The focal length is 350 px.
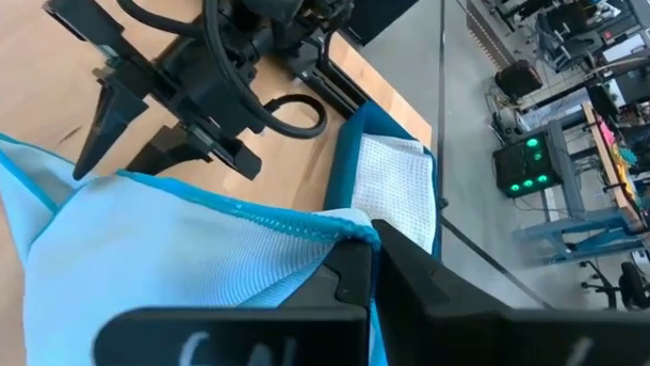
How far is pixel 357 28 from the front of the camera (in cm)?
244.1

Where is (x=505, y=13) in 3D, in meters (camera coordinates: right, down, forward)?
(2.707, -2.538, 5.100)

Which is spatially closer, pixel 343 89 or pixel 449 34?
pixel 343 89

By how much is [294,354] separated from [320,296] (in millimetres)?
27

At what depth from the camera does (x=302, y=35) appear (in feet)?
1.66

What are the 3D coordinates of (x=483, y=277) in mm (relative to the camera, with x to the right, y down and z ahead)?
(1139, 681, 2477)

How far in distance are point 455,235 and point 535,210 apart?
1.36 metres

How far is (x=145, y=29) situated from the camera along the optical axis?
1.314ft

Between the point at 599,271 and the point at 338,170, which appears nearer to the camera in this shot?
the point at 338,170

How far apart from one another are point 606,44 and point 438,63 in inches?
103.36

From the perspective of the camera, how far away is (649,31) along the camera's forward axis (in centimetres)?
395.8

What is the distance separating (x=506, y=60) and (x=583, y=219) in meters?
2.65

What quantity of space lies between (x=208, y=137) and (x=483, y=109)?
3.94 metres

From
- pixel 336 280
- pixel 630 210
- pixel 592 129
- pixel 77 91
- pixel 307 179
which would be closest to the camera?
pixel 336 280

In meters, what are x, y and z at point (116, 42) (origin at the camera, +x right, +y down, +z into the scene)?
(-0.130, -0.088, 0.216)

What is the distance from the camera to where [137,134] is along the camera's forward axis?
14.02 inches

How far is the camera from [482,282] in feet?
8.06

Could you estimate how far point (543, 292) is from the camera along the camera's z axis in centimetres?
307.6

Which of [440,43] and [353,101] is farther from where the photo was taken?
[440,43]

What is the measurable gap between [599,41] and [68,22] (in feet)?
19.09

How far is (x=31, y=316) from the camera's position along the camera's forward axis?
0.812ft

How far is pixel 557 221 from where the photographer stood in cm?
291.7

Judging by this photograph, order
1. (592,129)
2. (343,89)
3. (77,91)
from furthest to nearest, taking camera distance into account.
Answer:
(592,129) → (343,89) → (77,91)
